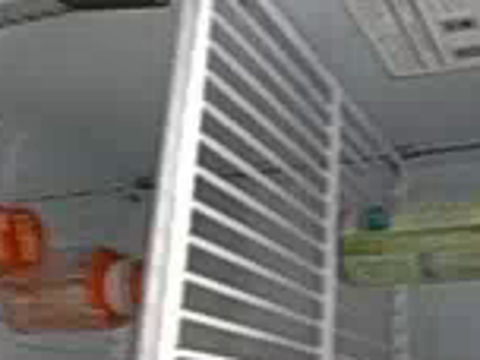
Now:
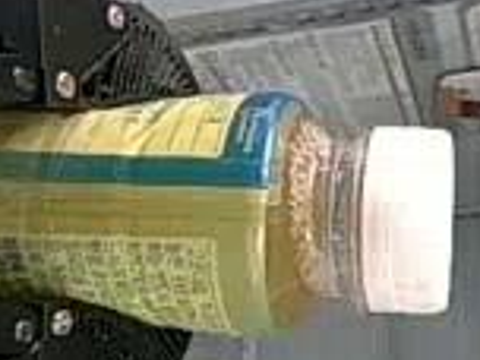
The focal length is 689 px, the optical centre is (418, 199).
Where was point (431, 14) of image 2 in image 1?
out of view
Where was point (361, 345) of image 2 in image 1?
out of view
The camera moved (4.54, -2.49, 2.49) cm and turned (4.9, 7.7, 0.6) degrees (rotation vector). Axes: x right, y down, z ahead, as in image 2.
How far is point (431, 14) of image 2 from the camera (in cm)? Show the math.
In image 1: out of view, so can't triangulate
Estimated depth ≈ 34.3 cm
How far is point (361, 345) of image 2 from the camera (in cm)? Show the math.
In image 1: out of view, so can't triangulate
Estimated depth ≈ 58.6 cm
